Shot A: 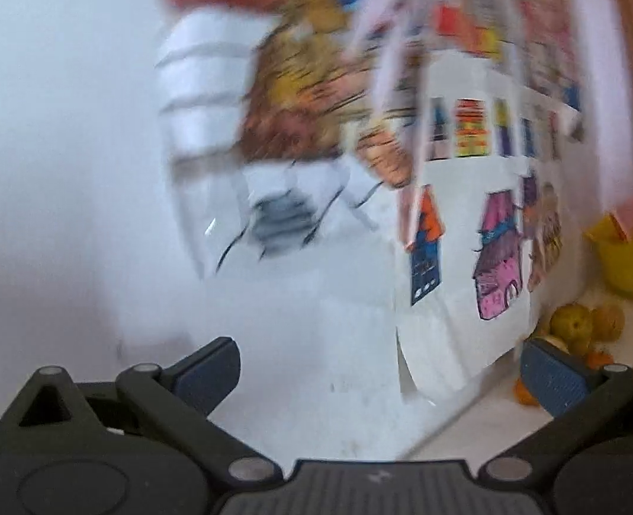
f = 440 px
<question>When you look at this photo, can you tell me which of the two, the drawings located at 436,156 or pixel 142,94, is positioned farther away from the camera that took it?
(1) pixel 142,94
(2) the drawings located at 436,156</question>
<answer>2</answer>
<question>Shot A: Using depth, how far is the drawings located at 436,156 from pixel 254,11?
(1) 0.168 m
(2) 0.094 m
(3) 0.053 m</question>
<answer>1</answer>
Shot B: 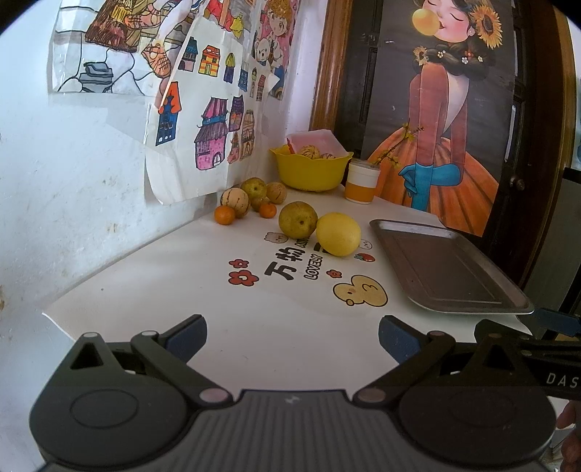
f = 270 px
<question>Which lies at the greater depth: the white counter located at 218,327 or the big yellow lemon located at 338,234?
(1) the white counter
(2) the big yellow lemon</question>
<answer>2</answer>
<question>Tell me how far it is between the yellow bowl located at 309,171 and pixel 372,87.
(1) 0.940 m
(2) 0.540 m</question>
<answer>2</answer>
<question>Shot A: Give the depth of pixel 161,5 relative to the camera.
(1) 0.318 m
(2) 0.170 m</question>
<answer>2</answer>
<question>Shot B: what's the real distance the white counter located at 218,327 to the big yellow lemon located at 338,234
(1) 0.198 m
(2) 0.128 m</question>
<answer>1</answer>
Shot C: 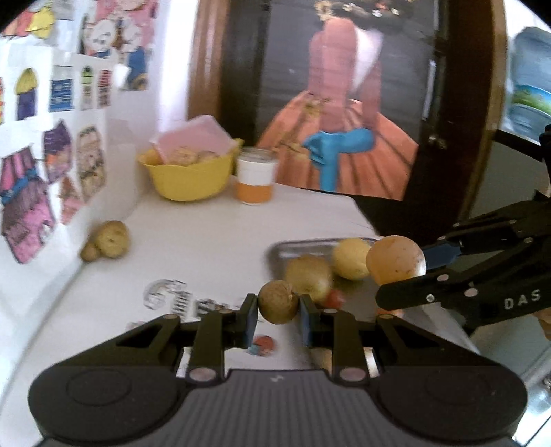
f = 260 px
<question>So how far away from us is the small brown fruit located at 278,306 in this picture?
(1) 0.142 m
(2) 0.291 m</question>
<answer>1</answer>
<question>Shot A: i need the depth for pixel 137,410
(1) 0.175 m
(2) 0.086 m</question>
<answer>2</answer>
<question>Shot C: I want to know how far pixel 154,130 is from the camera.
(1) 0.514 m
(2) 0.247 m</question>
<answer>1</answer>
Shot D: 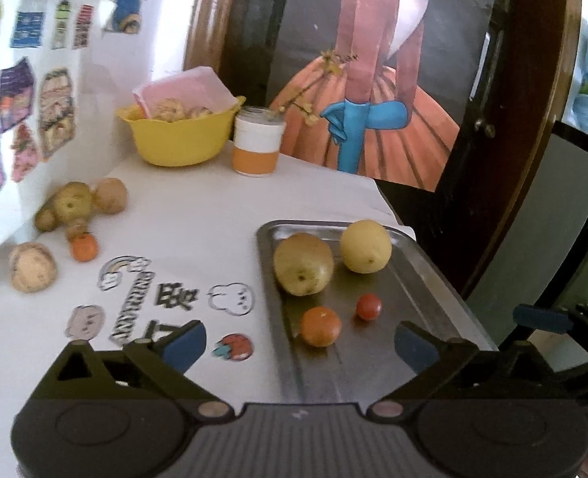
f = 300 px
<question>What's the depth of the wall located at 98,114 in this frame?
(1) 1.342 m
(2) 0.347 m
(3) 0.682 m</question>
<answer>2</answer>
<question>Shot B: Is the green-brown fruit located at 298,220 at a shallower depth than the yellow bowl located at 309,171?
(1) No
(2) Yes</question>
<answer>2</answer>
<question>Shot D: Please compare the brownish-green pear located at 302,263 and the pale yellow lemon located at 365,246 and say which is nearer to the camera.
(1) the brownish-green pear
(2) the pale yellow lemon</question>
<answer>1</answer>
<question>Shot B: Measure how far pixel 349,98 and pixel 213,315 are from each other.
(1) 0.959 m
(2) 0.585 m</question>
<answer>1</answer>
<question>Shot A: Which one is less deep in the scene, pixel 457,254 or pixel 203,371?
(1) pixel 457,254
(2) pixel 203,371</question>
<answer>2</answer>
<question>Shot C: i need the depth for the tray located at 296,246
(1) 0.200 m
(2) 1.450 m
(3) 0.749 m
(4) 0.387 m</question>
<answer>4</answer>
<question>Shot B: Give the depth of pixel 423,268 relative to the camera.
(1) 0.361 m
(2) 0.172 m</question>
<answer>1</answer>
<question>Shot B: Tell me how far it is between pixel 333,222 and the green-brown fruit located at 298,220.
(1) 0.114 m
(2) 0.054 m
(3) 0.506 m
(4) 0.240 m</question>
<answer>2</answer>
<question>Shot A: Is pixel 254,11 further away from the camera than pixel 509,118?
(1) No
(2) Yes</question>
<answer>1</answer>
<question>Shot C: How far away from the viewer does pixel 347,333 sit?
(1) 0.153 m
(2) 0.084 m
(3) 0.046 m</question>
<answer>2</answer>
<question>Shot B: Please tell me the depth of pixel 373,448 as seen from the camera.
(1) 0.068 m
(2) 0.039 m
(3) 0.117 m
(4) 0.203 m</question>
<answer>2</answer>
